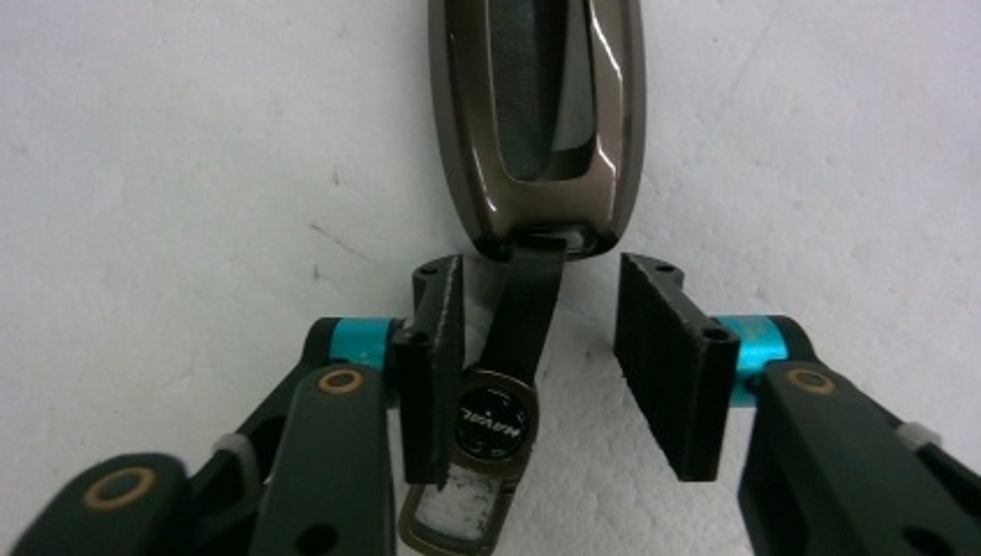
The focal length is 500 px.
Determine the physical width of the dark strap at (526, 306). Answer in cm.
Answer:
1.1 centimeters.
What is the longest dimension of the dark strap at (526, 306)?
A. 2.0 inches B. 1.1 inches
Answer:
B
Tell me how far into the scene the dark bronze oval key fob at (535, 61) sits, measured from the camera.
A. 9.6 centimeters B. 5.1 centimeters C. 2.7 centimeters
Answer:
A
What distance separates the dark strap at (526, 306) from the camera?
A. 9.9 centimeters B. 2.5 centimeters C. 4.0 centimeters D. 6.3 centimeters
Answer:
A
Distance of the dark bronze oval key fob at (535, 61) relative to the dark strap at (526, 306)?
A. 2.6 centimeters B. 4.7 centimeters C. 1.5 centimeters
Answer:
B
